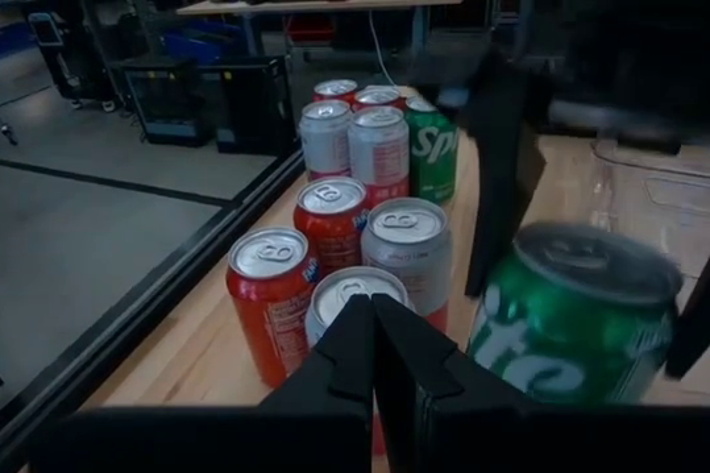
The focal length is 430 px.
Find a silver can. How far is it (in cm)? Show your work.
Location: (324, 123)
Endpoints: (302, 139), (348, 139)
Apparent size = 348 - 302 = 46 px
True size ~ 5.3 cm
Depth = focal length * true size / apparent size = 430 * 5.3 / 46 = 49.5 cm
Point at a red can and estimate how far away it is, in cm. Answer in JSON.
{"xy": [274, 272], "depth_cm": 27.1}
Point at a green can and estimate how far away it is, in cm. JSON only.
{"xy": [573, 331], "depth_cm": 13.7}
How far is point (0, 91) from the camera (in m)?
4.23
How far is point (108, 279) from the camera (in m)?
1.87
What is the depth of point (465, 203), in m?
0.52
